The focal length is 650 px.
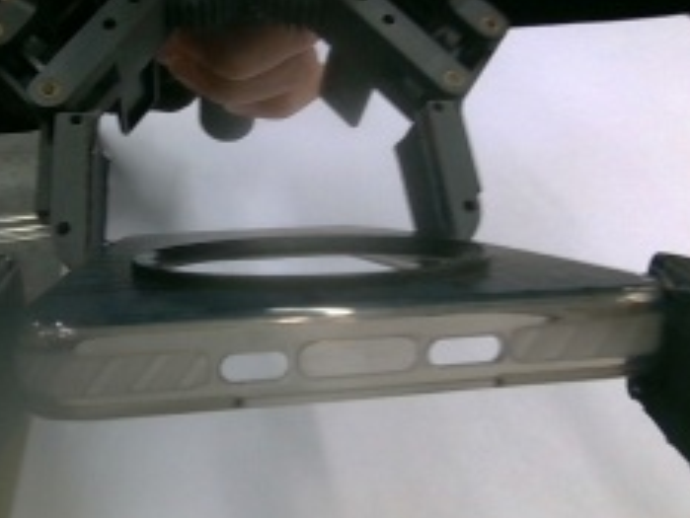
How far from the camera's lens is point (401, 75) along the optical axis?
0.554 feet

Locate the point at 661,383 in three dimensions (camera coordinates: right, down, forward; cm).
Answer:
(4.0, 1.6, 8.8)

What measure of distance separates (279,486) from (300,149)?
222 mm

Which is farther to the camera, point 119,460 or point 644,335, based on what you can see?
point 119,460

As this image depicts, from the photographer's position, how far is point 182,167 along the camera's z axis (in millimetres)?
374

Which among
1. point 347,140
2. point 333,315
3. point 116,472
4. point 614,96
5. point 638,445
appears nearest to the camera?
point 333,315

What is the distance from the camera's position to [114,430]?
242 millimetres

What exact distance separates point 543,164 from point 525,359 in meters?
0.34

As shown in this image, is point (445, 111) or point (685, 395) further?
point (445, 111)

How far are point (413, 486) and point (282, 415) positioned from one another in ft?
0.18

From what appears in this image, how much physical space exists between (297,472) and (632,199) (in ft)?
0.82

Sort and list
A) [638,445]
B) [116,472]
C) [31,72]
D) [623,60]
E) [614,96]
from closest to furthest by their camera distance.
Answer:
[31,72], [116,472], [638,445], [614,96], [623,60]

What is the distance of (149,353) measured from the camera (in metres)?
0.07

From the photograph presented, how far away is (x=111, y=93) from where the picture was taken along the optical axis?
0.15 metres

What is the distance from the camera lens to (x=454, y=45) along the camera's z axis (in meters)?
0.18

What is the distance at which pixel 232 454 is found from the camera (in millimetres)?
239

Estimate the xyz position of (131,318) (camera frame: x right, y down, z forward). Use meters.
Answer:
(-0.025, 0.007, 0.074)

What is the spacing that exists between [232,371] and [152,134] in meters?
0.36

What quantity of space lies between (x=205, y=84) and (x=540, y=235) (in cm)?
20.5

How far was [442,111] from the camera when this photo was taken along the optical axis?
0.16 m

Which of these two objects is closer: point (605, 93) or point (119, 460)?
point (119, 460)

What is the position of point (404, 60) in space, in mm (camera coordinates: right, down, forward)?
(15, -51, 164)

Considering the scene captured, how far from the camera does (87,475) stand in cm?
22.8
